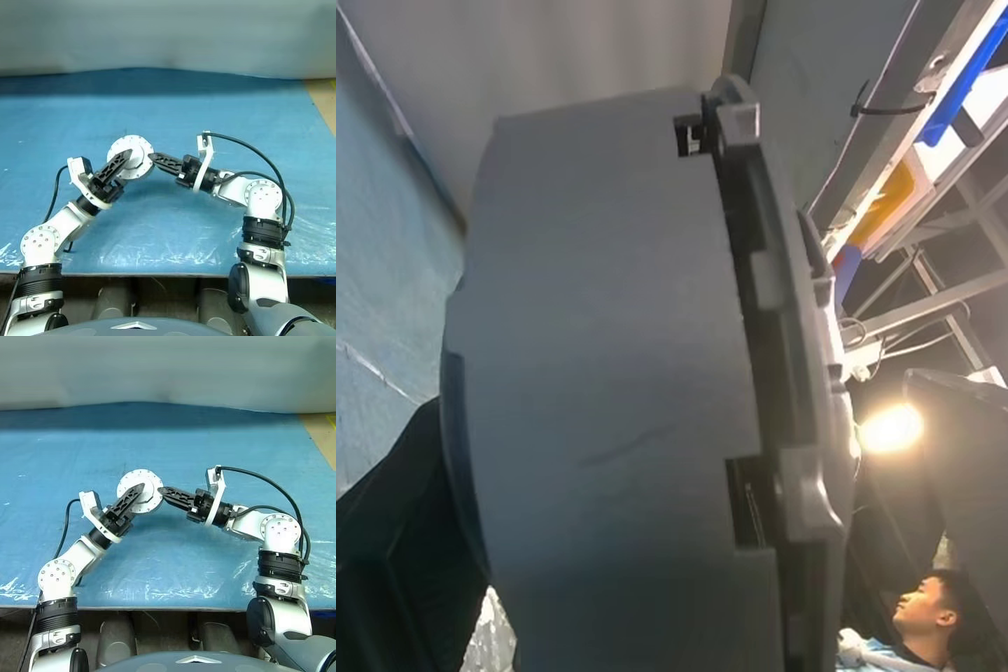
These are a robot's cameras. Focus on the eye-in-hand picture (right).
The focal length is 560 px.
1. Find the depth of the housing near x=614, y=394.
Approximately 5.9 centimeters
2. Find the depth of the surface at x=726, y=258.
Approximately 6.2 centimeters
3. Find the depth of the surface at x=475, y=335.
Approximately 6.2 centimeters
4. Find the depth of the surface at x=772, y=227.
Approximately 6.4 centimeters
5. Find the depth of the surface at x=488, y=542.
Approximately 5.9 centimeters
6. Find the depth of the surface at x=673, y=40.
Approximately 61.4 centimeters
